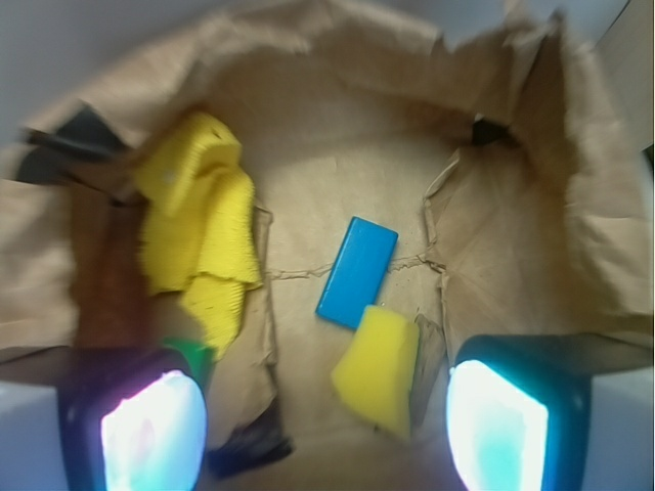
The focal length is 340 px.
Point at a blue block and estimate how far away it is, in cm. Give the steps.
Location: (364, 255)
Edges: (338, 323), (377, 225)
Apparent size = sqrt((377 - 338)^2 + (323 - 225)^2) = 105 px
Actual size: about 6.1 cm
Distance = focal length * actual size / apparent size = 340 * 6.1 / 105 = 19.8 cm
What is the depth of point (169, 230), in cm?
18.5
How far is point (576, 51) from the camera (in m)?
0.102
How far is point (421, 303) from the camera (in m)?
0.202
